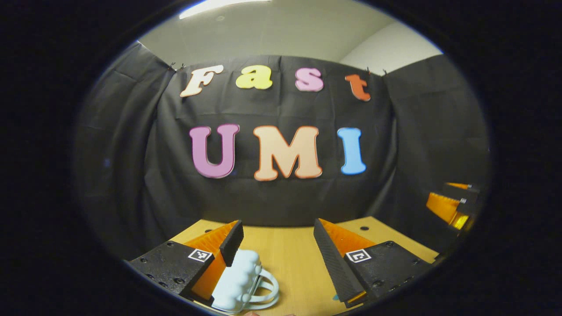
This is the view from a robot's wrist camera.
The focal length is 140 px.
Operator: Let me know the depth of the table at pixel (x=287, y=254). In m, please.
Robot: 0.458 metres.
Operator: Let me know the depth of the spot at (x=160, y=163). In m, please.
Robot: 0.669 metres.
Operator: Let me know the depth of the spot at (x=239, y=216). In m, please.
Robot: 0.710 metres.
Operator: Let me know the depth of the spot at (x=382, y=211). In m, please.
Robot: 0.687 metres.
